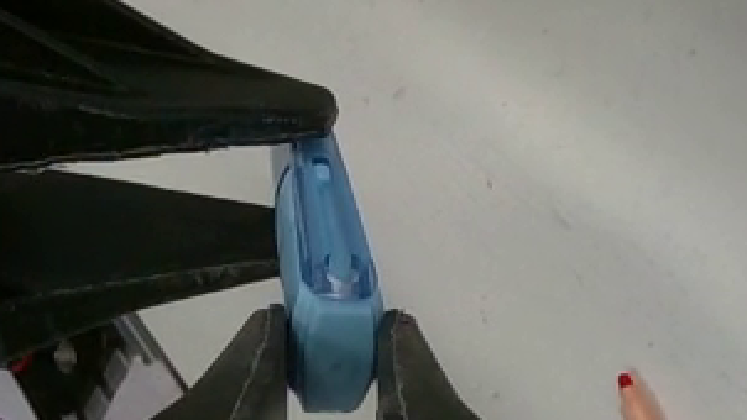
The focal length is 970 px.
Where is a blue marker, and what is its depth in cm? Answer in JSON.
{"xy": [325, 260], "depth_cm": 14.4}
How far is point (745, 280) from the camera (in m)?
0.346
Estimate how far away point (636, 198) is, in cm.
37.4
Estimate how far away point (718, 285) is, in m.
0.352
